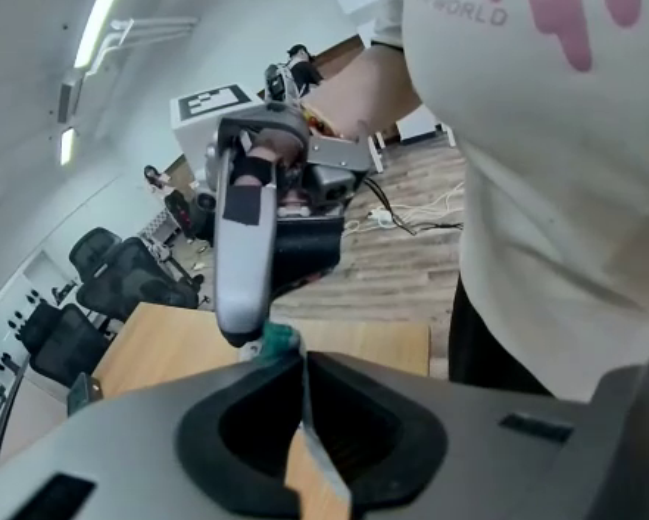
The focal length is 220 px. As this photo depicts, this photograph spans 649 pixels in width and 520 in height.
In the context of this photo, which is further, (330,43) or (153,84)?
(153,84)

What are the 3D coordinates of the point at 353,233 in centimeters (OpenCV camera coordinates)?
(24.3, -21.6, 181.3)

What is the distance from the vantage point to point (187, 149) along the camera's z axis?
0.128m

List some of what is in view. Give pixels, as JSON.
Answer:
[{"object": "teal fabric", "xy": [274, 345]}]

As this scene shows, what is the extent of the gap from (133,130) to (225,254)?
16.880 feet

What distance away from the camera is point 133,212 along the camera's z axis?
366.6 cm

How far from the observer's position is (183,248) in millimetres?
3677

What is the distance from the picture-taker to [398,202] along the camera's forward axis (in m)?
1.908

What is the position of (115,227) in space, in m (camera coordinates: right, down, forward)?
(-4.290, -0.611, 3.418)

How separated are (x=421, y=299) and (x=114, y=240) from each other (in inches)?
67.87

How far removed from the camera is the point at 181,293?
1.268 meters

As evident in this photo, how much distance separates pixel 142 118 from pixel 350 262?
441.6 cm

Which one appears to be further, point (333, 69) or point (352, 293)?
point (333, 69)

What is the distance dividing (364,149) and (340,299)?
1.281 meters

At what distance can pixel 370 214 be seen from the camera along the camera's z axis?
191.6 cm

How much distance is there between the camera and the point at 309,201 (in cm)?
16.4

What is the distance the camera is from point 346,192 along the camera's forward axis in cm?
16.3

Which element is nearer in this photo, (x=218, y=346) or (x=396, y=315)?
(x=218, y=346)
